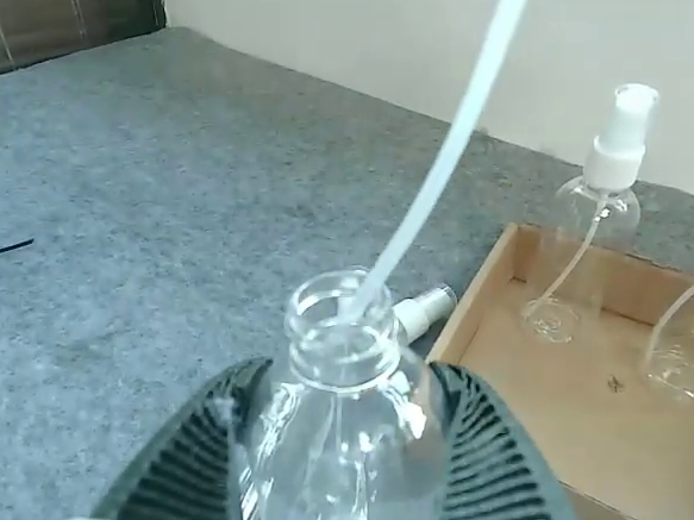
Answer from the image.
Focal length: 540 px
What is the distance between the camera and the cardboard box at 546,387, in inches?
Roughly 10.8 in.
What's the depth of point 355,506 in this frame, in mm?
Looks like 105 mm.
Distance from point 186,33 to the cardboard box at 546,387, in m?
Estimated: 0.632 m.
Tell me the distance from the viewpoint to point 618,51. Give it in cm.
Roughly 39.8 cm.
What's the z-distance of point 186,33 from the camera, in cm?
About 69.9 cm.
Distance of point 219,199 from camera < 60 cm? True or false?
true
